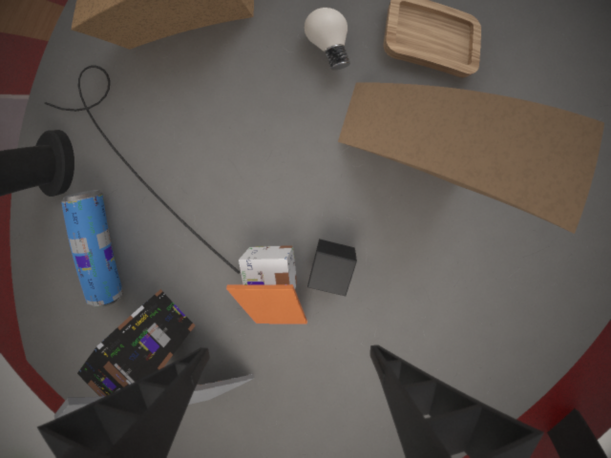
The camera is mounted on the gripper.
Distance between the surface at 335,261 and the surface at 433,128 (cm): 12.7cm
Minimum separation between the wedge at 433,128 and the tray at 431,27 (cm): 3.3cm
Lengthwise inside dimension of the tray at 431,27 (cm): 6.9cm
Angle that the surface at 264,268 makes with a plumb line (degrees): 90°
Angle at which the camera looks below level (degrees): 72°
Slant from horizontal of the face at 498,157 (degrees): 53°
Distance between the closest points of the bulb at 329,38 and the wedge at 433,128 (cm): 1.8cm
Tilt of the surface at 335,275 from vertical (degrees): 90°
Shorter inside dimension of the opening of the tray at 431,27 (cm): 4.6cm
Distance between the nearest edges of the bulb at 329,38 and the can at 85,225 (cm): 26.5cm
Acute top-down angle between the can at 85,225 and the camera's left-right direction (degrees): 89°
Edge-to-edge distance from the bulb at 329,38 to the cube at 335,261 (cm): 14.8cm
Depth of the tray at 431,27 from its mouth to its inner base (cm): 0.8cm
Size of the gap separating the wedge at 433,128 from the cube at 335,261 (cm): 8.6cm
